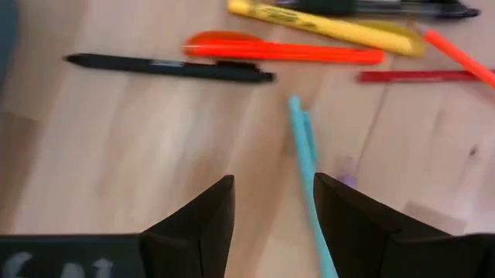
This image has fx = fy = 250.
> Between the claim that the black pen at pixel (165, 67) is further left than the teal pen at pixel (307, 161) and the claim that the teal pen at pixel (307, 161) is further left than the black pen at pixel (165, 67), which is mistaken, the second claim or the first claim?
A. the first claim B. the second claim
B.
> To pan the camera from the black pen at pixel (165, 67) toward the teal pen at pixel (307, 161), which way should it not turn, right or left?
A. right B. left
B.
